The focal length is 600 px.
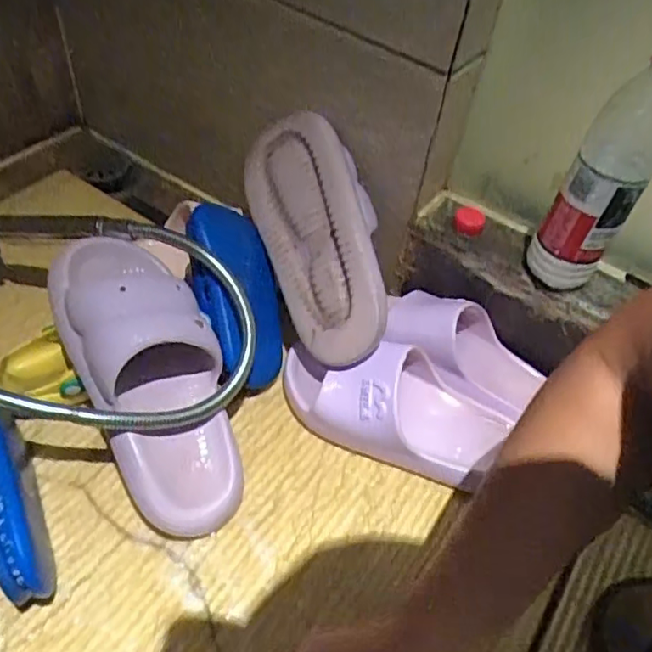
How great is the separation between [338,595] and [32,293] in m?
0.435

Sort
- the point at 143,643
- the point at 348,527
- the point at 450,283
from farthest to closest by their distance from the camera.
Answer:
the point at 450,283
the point at 348,527
the point at 143,643

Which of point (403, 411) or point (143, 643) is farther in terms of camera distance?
point (403, 411)

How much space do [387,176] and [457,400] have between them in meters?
0.244

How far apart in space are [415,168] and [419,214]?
0.164ft

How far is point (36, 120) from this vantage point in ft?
2.625

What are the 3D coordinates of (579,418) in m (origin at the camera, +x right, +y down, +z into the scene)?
(0.147, 0.053, 0.348)

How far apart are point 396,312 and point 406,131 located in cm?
17.5

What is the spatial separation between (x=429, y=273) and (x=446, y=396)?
0.431 ft

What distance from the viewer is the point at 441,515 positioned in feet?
1.702

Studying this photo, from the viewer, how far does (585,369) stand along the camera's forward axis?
1.173 feet

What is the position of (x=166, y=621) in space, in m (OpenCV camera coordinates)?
(-0.117, 0.217, 0.442)

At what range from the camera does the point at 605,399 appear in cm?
34.0

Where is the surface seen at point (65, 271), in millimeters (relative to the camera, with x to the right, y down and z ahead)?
(-215, -45, 495)

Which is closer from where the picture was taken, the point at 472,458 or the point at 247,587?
the point at 247,587

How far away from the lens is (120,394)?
0.477 meters

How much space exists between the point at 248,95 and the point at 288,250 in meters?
0.223

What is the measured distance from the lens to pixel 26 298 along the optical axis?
63.2cm

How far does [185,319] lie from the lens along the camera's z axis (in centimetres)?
48.8

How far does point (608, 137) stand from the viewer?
1.557ft

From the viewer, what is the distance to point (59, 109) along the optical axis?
78.4cm

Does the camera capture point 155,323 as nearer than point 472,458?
Yes

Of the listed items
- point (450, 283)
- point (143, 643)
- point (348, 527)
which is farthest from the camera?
point (450, 283)
